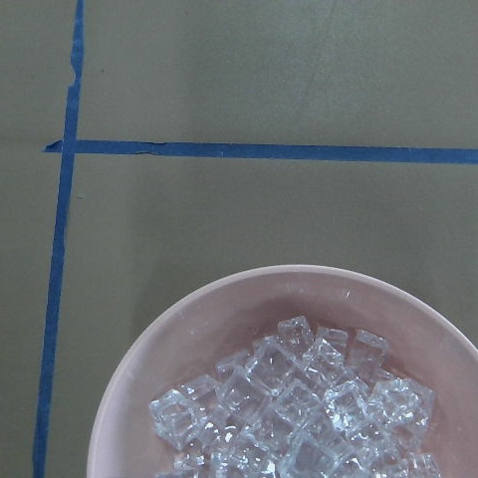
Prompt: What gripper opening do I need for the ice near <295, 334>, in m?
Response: about 0.02 m

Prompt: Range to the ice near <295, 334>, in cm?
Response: about 28 cm

